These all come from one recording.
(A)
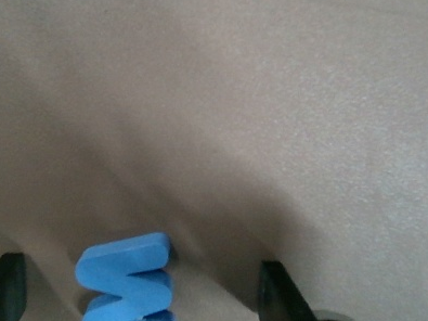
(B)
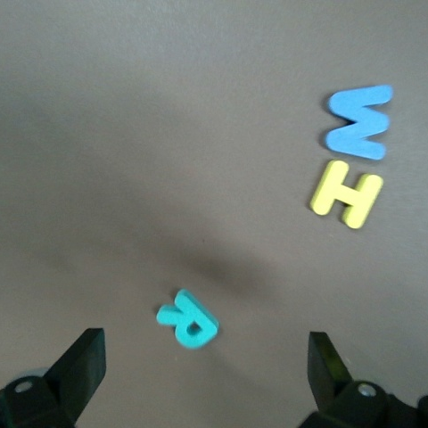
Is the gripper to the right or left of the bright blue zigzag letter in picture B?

left

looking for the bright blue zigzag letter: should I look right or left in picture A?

left

